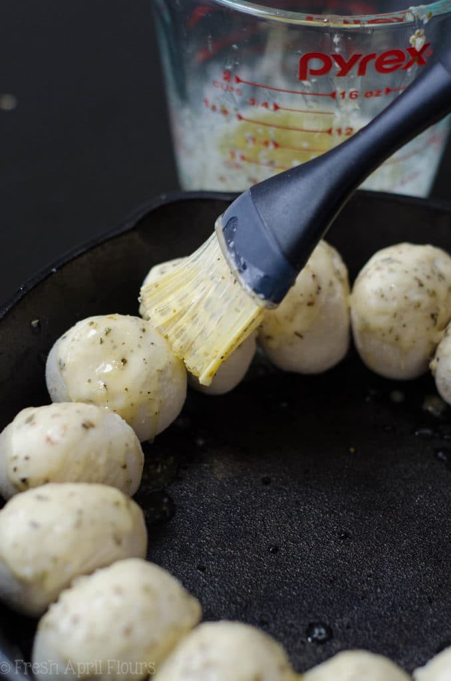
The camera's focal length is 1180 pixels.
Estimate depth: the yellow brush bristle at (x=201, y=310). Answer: 36.2 centimeters, roughly.
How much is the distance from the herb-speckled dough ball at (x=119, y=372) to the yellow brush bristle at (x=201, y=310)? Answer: The distance is about 3.1 centimeters.
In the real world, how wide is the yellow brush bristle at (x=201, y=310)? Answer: I'd say 4.0 centimeters.
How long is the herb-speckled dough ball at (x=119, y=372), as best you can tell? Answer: 4.3 centimeters, roughly.
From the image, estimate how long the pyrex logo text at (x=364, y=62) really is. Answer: My estimate is 4.5 centimeters.
